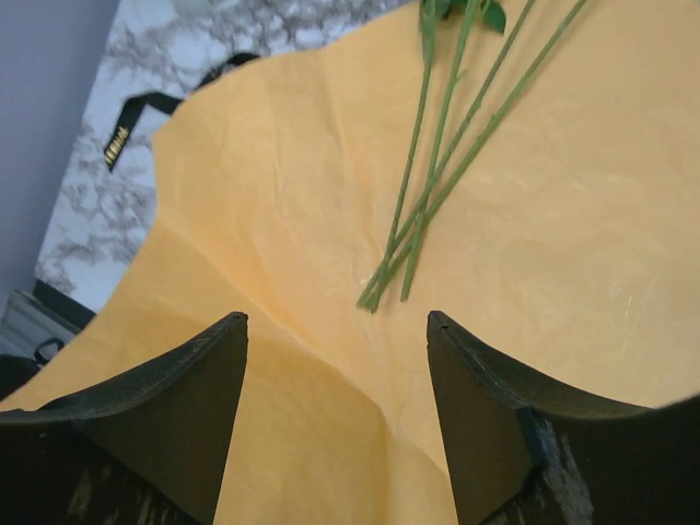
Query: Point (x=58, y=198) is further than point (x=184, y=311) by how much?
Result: Point (x=58, y=198) is farther by 17.2 centimetres.
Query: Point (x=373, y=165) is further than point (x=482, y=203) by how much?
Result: Point (x=373, y=165) is farther by 5.2 centimetres.
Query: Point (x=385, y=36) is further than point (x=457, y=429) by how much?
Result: Point (x=385, y=36) is farther by 29.1 centimetres.
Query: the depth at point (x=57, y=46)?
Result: Looks like 60.7 centimetres.
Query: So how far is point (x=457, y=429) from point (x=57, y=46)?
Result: ~76.0 centimetres
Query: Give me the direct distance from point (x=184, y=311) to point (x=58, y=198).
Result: 34.2 centimetres or so.
